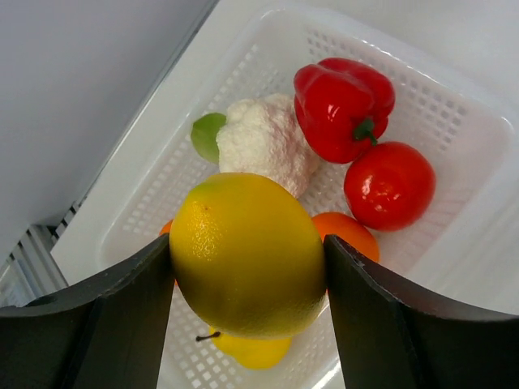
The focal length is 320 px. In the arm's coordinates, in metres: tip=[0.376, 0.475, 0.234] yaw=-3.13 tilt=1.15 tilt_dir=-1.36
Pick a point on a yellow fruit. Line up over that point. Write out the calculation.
Yellow fruit: at (247, 253)
Going straight down, the gripper lands at: (251, 240)
Error right in the image: about 0.014 m
Error up in the image: about -0.008 m
Image right, in the arm's axes = (cos(yaw), sin(yaw)) = (cos(-3.13), sin(-3.13)) = (-1.000, -0.012)
Image up, in the arm's axes = (-sin(yaw), cos(yaw)) = (0.012, -1.000)
Move = error right * image right + error up * image up = 0.014 * (-1.000, -0.012) + (-0.008) * (0.012, -1.000) = (-0.014, 0.008) m
Goal = tip + move = (0.376, 0.475) + (-0.014, 0.008) = (0.362, 0.483) m
Distance to move = sqrt((-0.014)^2 + 0.008^2) = 0.016 m
Lined up before moving (within 0.02 m)? 0.016 < 0.02, so yes
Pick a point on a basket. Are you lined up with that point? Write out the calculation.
Basket: at (449, 119)
Going straight down, the gripper lands at: (251, 240)
Error right in the image: about 0.109 m
Error up in the image: about 0.101 m
Image right, in the arm's axes = (cos(yaw), sin(yaw)) = (cos(-3.13), sin(-3.13)) = (-1.000, -0.012)
Image up, in the arm's axes = (-sin(yaw), cos(yaw)) = (0.012, -1.000)
Move = error right * image right + error up * image up = 0.109 * (-1.000, -0.012) + 0.101 * (0.012, -1.000) = (-0.108, -0.102) m
Goal = tip + move = (0.376, 0.475) + (-0.108, -0.102) = (0.268, 0.373) m
Distance to move = sqrt((-0.108)^2 + (-0.102)^2) = 0.149 m
Lined up (within 0.02 m)? 0.149 >= 0.02, so no
